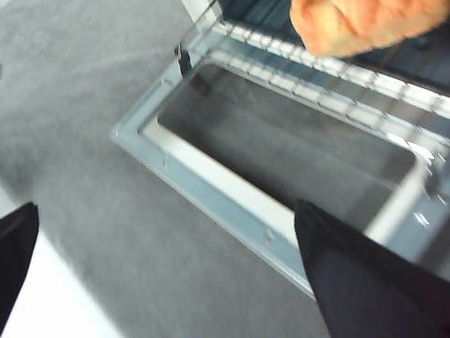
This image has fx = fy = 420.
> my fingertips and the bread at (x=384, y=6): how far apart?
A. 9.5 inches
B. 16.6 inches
A
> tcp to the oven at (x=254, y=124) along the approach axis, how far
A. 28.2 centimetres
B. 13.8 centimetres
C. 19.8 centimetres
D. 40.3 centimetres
A
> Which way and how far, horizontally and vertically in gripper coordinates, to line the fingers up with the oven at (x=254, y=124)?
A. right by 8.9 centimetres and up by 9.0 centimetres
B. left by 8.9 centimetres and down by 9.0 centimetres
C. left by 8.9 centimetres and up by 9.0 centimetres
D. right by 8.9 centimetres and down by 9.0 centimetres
D
